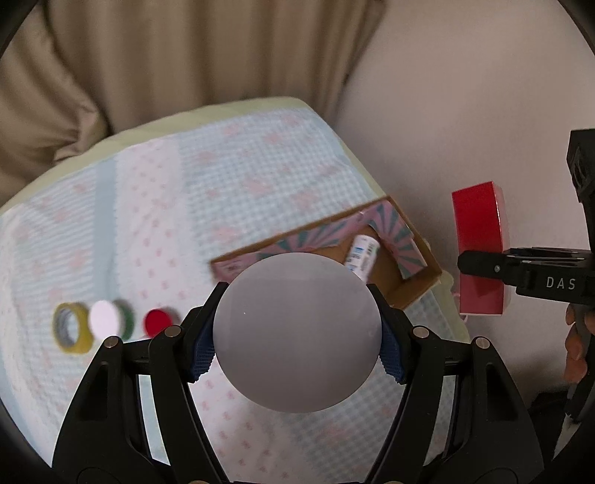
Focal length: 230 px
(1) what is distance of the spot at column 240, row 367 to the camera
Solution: 7.2 centimeters
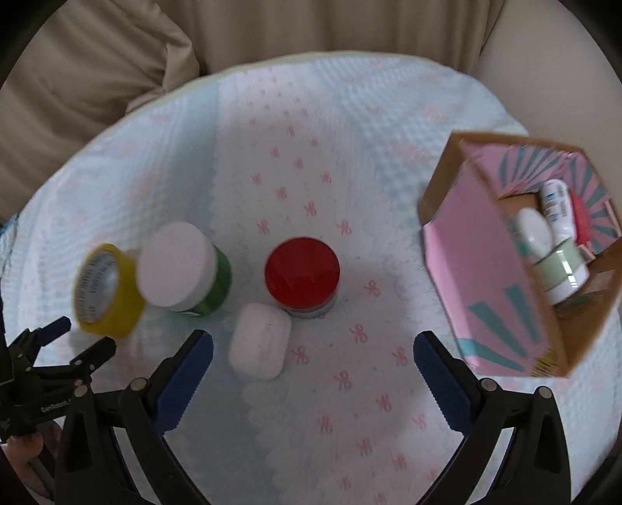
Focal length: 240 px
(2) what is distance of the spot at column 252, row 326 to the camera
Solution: 17.0 centimeters
